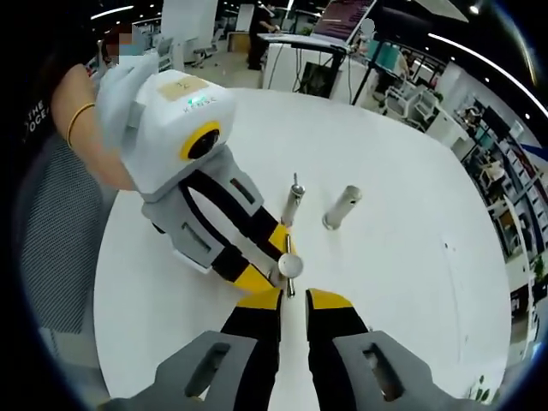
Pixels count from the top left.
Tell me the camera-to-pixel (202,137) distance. 7.7 centimetres
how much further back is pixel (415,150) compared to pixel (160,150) 36.8 centimetres
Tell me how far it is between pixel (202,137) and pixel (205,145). 0.7 centimetres
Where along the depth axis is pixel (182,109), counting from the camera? 6.0 centimetres
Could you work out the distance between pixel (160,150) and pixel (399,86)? 419.7 centimetres
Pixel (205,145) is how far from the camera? 8.4 centimetres
